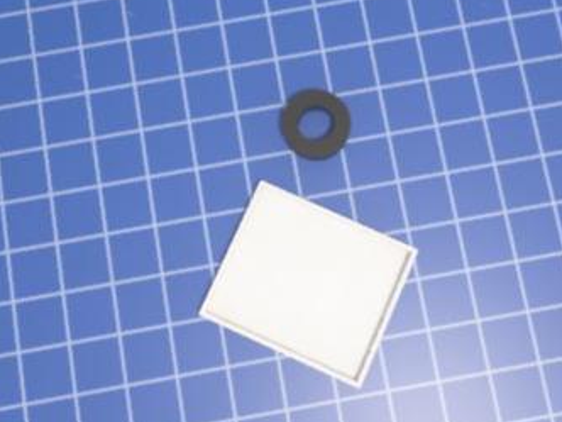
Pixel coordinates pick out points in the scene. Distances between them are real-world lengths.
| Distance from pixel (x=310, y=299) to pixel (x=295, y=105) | 6.7 inches |
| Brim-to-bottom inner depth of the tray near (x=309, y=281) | 0.6 inches |
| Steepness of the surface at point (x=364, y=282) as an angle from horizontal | 0 degrees |
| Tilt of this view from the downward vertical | 7 degrees |
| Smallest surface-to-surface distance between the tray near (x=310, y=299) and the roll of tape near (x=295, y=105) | 1.4 inches |
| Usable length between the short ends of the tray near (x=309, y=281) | 5.6 inches |
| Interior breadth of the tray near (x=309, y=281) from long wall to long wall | 4.7 inches |
